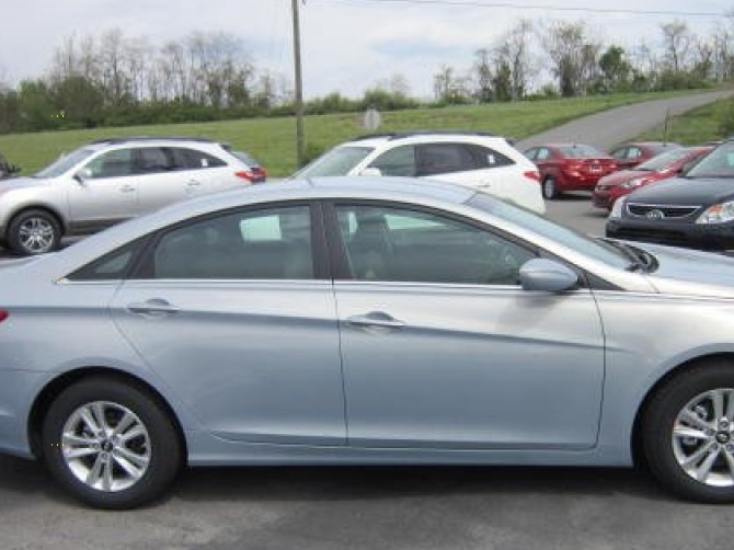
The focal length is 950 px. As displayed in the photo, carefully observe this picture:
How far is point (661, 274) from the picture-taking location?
4565mm

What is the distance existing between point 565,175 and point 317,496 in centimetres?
2108

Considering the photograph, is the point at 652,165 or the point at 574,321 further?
the point at 652,165

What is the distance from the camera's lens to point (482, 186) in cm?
1244

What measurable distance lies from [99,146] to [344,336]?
11566 millimetres

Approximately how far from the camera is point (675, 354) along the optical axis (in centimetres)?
428

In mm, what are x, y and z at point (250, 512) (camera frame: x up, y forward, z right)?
(-1132, 4527, -557)

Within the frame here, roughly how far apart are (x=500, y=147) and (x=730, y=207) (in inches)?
158

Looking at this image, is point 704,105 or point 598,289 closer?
point 598,289

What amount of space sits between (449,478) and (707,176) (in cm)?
706

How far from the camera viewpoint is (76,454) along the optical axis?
15.0 feet

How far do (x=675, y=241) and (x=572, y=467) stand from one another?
211 inches

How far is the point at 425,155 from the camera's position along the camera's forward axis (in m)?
12.4

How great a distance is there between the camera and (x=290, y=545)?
413 cm

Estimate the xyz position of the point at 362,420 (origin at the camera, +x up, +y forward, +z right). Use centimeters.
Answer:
(-68, 442, -2)

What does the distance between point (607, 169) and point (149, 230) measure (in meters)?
21.6

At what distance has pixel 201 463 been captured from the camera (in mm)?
4570

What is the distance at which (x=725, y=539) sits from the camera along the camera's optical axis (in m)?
4.02

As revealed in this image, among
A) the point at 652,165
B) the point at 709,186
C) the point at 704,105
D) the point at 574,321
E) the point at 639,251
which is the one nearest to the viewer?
the point at 574,321

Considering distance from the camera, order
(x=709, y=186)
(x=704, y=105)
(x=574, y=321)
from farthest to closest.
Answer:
(x=704, y=105) > (x=709, y=186) > (x=574, y=321)

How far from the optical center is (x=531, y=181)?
12.8 m

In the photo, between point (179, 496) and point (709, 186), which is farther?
point (709, 186)

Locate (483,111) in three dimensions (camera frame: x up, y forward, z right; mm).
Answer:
(11881, 69691, 8492)
